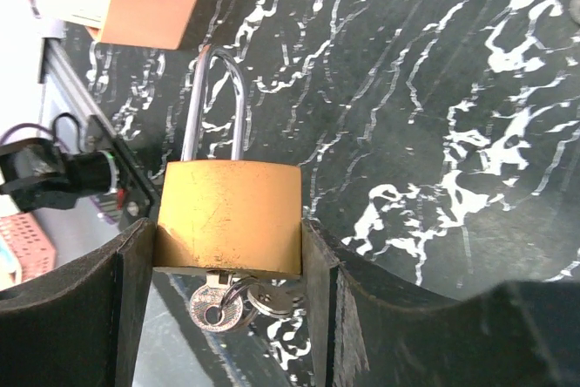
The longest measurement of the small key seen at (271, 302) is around 0.021 m.
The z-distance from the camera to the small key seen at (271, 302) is 0.162 m.
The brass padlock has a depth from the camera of 0.146 m.
